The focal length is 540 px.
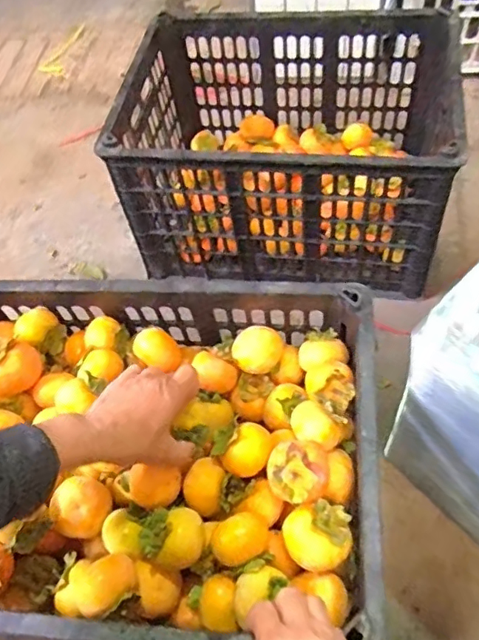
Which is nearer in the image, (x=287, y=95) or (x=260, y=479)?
(x=260, y=479)

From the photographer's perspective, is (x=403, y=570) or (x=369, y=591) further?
(x=403, y=570)

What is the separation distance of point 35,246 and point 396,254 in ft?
2.199

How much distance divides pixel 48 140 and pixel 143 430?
931mm

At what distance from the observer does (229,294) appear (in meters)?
0.595

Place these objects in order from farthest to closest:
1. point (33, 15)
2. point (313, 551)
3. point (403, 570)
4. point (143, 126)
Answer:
point (33, 15), point (143, 126), point (403, 570), point (313, 551)

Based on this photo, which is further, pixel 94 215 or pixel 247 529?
pixel 94 215

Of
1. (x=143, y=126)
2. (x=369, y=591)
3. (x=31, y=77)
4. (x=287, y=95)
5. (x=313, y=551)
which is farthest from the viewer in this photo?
(x=31, y=77)

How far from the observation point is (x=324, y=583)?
0.473 m

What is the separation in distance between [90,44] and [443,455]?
4.283ft

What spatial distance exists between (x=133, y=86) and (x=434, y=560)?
2.609 feet

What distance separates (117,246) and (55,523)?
0.582 m

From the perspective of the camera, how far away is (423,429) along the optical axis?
0.601 metres

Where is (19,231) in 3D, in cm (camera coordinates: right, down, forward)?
(-43.6, -17.5, 108.0)

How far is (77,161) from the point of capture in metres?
1.156

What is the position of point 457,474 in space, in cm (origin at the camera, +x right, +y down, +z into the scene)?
(24.3, 17.3, 59.5)

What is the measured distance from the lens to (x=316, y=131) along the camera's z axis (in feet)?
3.190

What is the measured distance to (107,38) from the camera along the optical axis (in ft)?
4.472

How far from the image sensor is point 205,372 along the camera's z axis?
1.981 feet

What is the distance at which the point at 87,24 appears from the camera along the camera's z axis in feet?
4.688

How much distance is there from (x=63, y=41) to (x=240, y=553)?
139.5 cm

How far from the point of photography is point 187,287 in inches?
23.50

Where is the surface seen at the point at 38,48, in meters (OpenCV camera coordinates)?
(-0.519, -0.698, 1.415)
